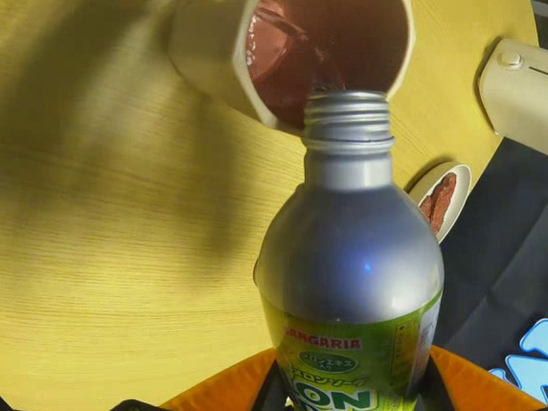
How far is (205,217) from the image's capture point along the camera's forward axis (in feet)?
0.864

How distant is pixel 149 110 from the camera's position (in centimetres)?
20.0

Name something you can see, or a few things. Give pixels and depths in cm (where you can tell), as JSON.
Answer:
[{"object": "table", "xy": [53, 185]}, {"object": "toaster", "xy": [536, 100], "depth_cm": 29.4}, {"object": "cup", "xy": [216, 46]}, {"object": "bottle", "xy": [351, 253], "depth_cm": 7.8}]

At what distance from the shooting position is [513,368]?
0.490 meters

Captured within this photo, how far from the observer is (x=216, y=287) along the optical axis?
0.994 ft

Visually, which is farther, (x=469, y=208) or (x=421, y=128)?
(x=469, y=208)

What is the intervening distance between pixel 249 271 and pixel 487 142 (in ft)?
1.664

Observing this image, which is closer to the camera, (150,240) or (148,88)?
(148,88)

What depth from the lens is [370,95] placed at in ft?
0.265

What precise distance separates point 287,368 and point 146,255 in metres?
0.184

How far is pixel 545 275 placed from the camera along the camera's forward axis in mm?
490

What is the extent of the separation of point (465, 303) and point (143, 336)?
69.0 centimetres

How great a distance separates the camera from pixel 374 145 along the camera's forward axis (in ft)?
0.267

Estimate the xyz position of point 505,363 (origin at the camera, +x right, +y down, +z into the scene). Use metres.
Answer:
(0.531, 0.445, 0.509)

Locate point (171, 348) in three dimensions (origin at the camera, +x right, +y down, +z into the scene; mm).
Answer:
(-122, 171, 299)

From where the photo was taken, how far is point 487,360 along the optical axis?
54.3 centimetres

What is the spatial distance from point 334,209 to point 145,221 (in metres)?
0.194

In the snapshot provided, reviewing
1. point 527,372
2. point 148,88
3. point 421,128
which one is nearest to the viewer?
point 148,88
